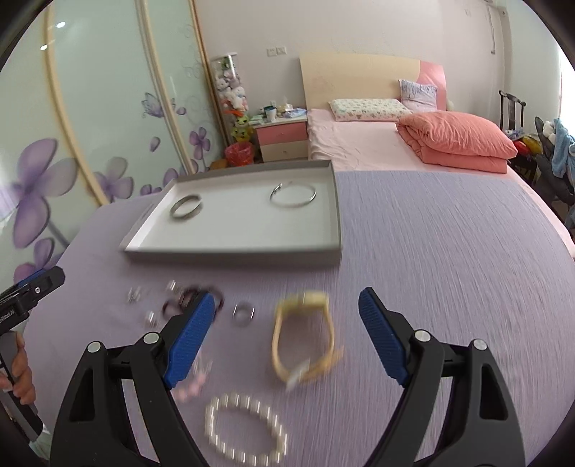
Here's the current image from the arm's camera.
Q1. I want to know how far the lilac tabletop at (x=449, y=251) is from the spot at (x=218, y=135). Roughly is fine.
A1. 2212 millimeters

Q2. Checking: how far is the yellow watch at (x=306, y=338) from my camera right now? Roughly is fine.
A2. 186 millimeters

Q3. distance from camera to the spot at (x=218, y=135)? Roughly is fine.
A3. 1990 millimeters

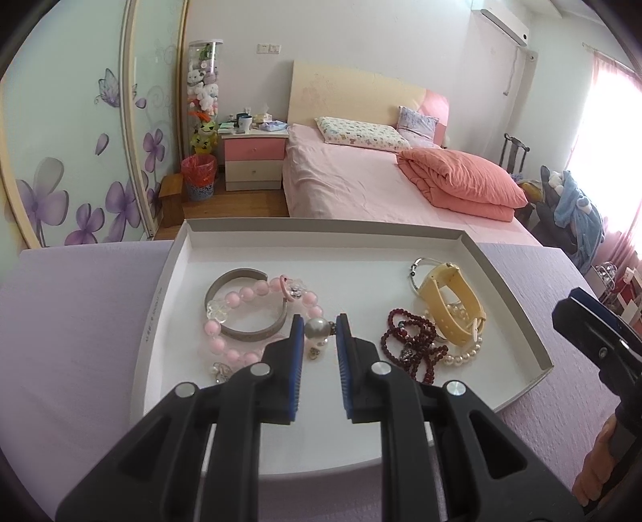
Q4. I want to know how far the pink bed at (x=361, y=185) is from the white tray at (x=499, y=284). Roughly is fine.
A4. 966 millimeters

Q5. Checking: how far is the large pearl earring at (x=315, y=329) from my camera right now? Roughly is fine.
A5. 127 millimeters

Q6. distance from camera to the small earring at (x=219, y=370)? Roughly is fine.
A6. 144 millimeters

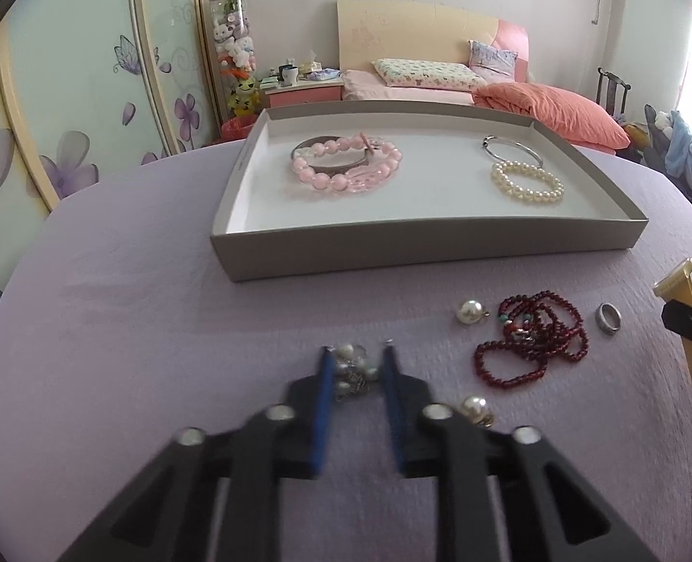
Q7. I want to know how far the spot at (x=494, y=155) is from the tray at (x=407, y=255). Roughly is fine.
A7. 185 millimeters

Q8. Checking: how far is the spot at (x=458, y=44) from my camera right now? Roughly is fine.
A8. 1486 millimeters

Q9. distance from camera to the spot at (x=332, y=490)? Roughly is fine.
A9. 93 millimeters

